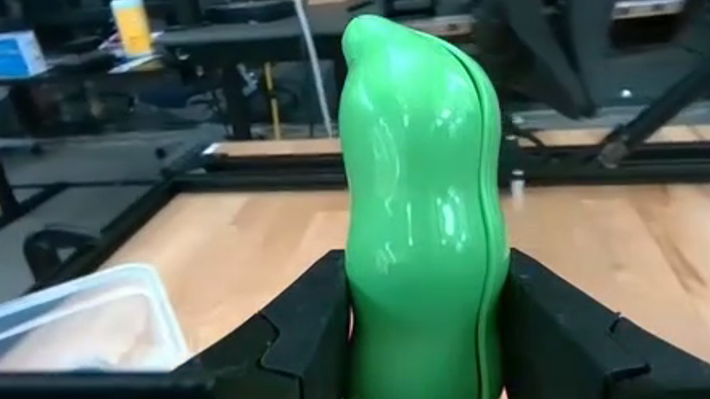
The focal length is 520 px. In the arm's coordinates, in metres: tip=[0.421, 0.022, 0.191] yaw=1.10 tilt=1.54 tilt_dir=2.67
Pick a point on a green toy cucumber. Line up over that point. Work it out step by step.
Green toy cucumber: at (419, 119)
Spot straight below the gripper: (423, 274)
Error right in the image ≈ 0.000 m
Error up in the image ≈ -0.016 m (as if seen from straight overhead; perspective puts the point's pixel above the landing spot)
Image right, in the arm's axes = (cos(yaw), sin(yaw)) = (cos(1.10), sin(1.10)) = (0.454, 0.891)
Image up, in the arm's axes = (-sin(yaw), cos(yaw)) = (-0.891, 0.454)
Move = error right · image right + error up · image up = 0.000 · (0.454, 0.891) + (-0.016) · (-0.891, 0.454) = (0.014, -0.007) m
New position = tip + move = (0.421, 0.022) + (0.014, -0.007) = (0.435, 0.015) m
Distance to move = √(0.014² + (-0.007)²) = 0.016 m
Lined up before the move (within 0.02 m)? 0.016 < 0.02, so yes
